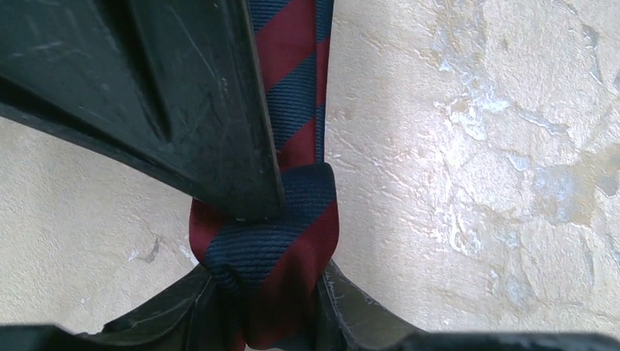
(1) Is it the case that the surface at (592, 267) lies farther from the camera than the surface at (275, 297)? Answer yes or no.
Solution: Yes.
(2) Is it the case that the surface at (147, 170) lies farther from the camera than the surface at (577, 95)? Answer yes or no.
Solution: No.
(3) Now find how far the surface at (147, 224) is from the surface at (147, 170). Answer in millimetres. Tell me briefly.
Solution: Approximately 74mm.
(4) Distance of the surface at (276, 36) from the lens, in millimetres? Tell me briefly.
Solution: 152mm.
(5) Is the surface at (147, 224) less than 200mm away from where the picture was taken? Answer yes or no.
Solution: Yes.
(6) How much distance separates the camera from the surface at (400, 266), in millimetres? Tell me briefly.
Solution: The camera is 154mm from the surface at (400, 266).
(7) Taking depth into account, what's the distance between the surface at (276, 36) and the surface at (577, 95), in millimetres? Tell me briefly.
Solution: Around 129mm, point to point.
